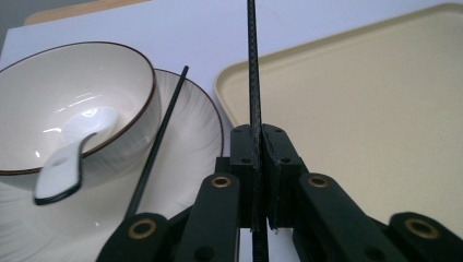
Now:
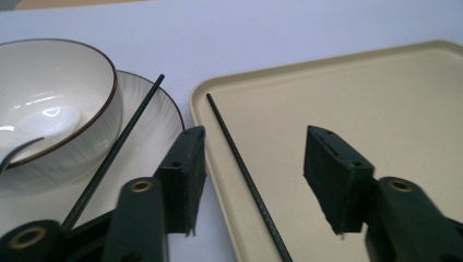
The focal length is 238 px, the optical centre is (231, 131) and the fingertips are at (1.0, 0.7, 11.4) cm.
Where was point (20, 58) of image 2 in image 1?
[60, 63]
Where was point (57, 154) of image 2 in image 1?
[118, 143]
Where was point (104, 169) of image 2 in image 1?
[153, 157]
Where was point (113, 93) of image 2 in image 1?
[153, 89]
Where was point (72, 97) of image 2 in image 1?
[109, 97]
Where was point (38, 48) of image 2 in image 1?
[76, 52]
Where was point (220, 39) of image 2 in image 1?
[230, 28]
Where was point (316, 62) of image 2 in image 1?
[328, 39]
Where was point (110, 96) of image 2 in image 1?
[152, 92]
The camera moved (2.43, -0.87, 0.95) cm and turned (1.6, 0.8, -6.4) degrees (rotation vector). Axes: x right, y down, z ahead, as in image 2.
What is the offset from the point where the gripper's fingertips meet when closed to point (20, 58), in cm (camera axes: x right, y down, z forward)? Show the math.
In image 1: (60, 63)
Lens distortion: small
Corrected for the turn = (60, 63) rotated by (-1.6, -0.8, 6.4) degrees = (65, 51)
Parallax in x = 65 - 20 = 45 px
Pixels from centre = 65 - 231 = -166 px
Depth = (focal length * move right - pixels from centre * move ahead) / parallax = (238 * 2.43 - (-166) * 0.95) / 45 = (578.34 - (-157.7)) / 45 = 736.04 / 45 = 16.4 cm
Right of the camera ≈ -14.7 cm
Down from the camera ≈ -5.1 cm
Offset = (right, down, depth) - fingertips = (-14.7, -5.1, 16.4) - (1.0, 0.7, 11.4) = (-15.7, -5.8, 5.0) cm
Is that point where the fingertips would close? no
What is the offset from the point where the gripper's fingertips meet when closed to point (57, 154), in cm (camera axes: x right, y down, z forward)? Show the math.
In image 1: (118, 143)
Lens distortion: small
Corrected for the turn = (118, 143) rotated by (-1.6, -0.8, 6.4) degrees = (113, 137)
Parallax in x = 113 - 57 = 56 px
Pixels from centre = 113 - 231 = -118 px
Depth = (focal length * move right - pixels from centre * move ahead) / parallax = (238 * 2.43 - (-118) * 0.95) / 56 = (578.34 - (-112.1)) / 56 = 690.44 / 56 = 12.3 cm
Right of the camera = (x - centre x) * depth / focal length = (57 - 231) * 12.3 / 238 = -9.0 cm
Down from the camera = (y - centre y) * depth / focal length = (154 - 131) * 12.3 / 238 = 1.2 cm
Offset = (right, down, depth) - fingertips = (-9.0, 1.2, 12.3) - (1.0, 0.7, 11.4) = (-10.0, 0.5, 0.9) cm
Is that point where the fingertips would close? no
